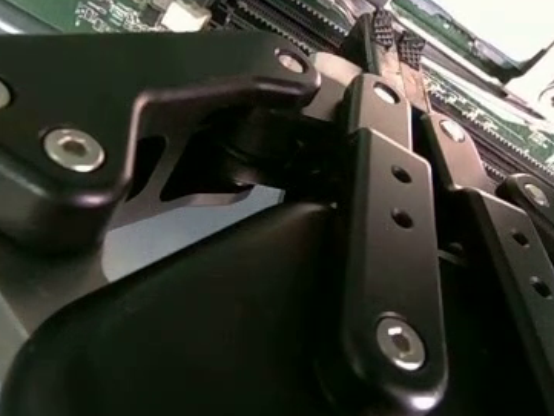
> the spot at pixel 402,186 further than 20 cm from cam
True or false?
False.
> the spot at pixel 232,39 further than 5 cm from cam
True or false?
True.
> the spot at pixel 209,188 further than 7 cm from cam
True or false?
True.
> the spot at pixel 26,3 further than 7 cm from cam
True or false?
True.
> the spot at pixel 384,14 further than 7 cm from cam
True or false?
True.
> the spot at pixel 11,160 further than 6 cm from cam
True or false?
True.
